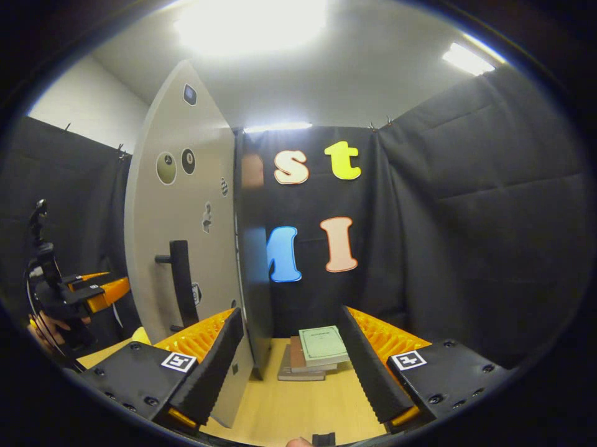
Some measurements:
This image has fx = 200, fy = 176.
Pixel (x=392, y=233) further away than pixel (x=343, y=323)? Return a boolean.
true
Checking: how far is pixel (x=383, y=202) from my camera right now?
It's about 0.916 m away.
How far is pixel (x=214, y=227) from me, looking through this camera?
Maybe 0.337 m.
Guess how far pixel (x=293, y=117) is from the lens.
Depth: 1.155 m.
please estimate depth for pixel (x=339, y=212)
Pixel (x=339, y=212) sits about 0.946 m away.
Range to pixel (x=426, y=244)?
Somewhere near 0.688 m.
Roughly how far is pixel (x=383, y=202) from pixel (x=426, y=244) in the actual scene?
roughly 0.329 m
